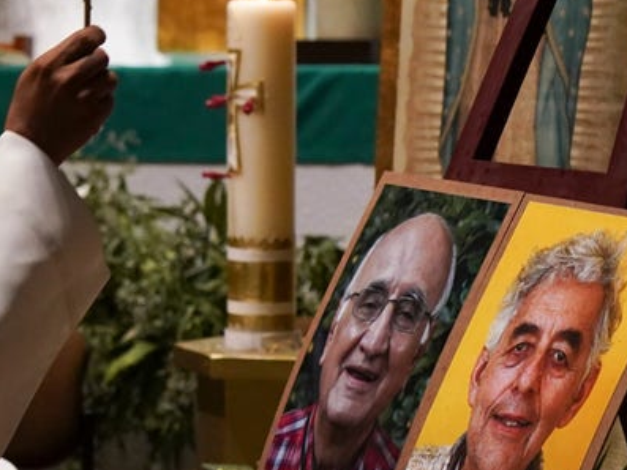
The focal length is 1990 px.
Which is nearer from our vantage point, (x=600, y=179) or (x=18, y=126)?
(x=18, y=126)

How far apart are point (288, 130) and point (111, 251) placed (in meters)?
2.03

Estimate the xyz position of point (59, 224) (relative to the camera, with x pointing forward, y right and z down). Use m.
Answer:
(1.78, -0.23, -0.01)

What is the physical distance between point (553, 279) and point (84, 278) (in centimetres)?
77

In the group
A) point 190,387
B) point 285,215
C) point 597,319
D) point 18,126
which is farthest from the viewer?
point 190,387

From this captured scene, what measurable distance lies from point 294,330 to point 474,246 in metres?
1.16

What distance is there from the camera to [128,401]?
5.34 m

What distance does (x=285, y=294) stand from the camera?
11.8 ft

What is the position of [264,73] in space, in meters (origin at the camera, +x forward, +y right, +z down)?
(3.42, -0.08, -0.28)

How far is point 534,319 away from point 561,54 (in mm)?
800

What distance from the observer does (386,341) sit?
2.62 metres

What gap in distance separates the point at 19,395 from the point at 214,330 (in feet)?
11.3

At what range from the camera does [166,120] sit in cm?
571

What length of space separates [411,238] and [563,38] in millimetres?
582

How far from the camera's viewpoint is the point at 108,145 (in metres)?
5.78

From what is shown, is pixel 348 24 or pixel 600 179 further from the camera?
pixel 348 24

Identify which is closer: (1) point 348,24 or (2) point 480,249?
(2) point 480,249

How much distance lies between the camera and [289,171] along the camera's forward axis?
3499mm

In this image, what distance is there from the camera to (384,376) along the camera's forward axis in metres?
2.59

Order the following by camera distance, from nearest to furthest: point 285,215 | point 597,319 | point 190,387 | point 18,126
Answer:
1. point 18,126
2. point 597,319
3. point 285,215
4. point 190,387

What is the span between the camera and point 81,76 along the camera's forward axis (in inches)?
71.2

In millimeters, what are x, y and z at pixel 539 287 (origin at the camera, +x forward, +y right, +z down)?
(2416, 266, 62)

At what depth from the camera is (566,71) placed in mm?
3089
